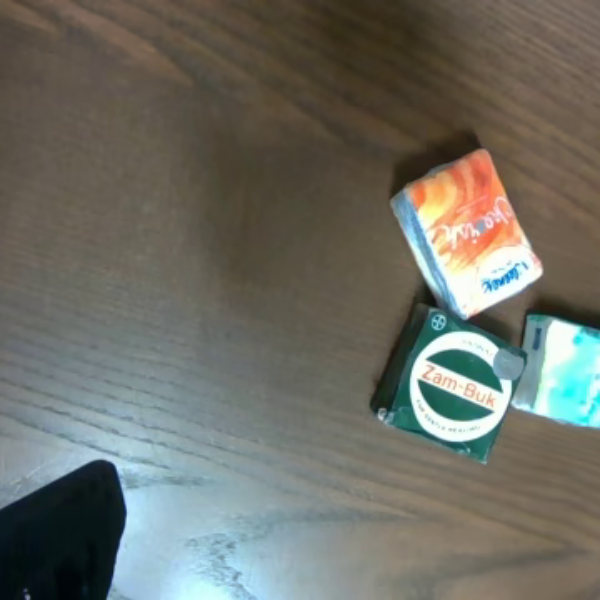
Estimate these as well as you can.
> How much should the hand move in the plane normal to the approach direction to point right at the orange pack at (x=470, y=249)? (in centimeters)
The alignment correction needed for the orange pack at (x=470, y=249) in gripper coordinates is 4.6 cm right and 2.3 cm down.
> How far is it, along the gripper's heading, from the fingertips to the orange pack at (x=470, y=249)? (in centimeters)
18.2 cm ahead.
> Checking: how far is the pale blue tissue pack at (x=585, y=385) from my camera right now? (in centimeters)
Around 28.8 cm.
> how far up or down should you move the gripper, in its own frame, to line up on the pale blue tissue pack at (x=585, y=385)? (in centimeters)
Move 9.5 cm down.
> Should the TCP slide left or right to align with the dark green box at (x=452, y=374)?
I'm going with right.
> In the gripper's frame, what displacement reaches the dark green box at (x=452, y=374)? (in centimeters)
The gripper should go 3.8 cm right, 8.1 cm down and 15.8 cm forward.
